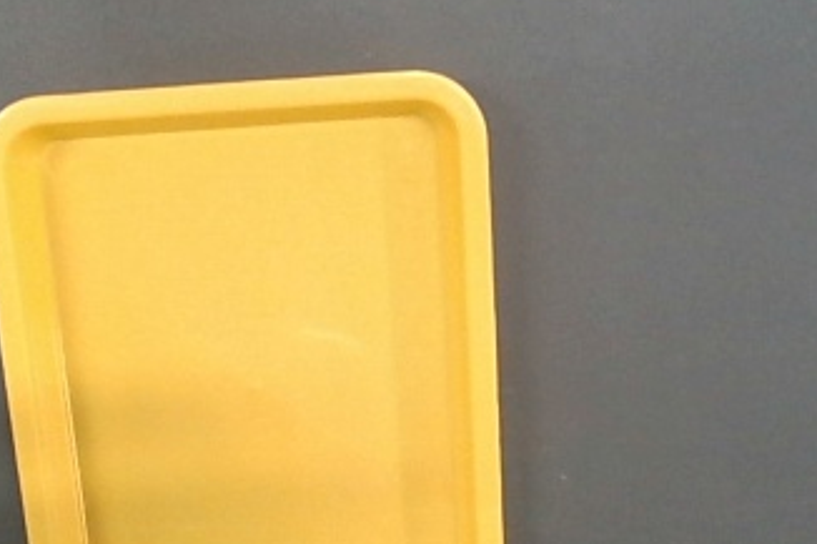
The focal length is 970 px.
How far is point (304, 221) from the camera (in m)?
0.536
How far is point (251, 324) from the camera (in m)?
0.547
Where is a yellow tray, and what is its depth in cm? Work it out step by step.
Pixel: (251, 357)
Opposite edges: (9, 395), (497, 363)
Apparent size = √((497 − 9)² + (395 − 363)²) = 489 px
Physical size ≈ 26.4 cm
Depth = focal length × physical size ÷ apparent size = 970 × 26.4 ÷ 489 = 52.4 cm
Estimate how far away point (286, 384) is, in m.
0.554
